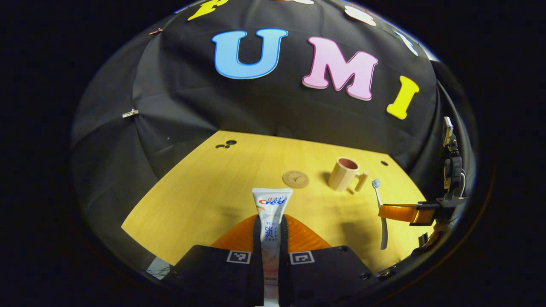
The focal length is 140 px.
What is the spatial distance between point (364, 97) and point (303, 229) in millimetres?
701

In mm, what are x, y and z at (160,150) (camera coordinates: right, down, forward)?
(-598, -38, 544)

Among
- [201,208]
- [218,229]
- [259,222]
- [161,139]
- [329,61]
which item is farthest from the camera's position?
[161,139]

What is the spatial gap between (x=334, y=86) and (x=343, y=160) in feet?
1.278

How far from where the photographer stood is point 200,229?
238 mm

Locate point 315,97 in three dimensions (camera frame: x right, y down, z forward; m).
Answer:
(0.196, -0.308, 0.545)

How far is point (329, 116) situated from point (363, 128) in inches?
8.77

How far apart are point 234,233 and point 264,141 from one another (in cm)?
59.5

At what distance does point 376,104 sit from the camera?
0.501 meters

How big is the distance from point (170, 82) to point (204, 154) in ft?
1.603

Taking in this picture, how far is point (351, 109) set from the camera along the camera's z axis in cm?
55.2

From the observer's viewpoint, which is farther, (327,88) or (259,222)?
(327,88)

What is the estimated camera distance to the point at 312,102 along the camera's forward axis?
56.2cm

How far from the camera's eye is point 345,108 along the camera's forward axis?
55.3 cm

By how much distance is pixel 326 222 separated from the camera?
0.293 m

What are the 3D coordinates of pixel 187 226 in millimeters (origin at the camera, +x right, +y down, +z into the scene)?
(-200, 185, 236)

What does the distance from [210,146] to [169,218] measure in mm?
416

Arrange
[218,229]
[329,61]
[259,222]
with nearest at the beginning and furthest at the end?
[259,222], [218,229], [329,61]

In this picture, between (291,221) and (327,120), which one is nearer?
(291,221)

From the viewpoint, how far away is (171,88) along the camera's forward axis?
0.467 m

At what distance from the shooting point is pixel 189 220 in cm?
25.3

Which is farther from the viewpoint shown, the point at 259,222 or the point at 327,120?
the point at 327,120

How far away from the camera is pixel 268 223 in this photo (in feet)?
0.386
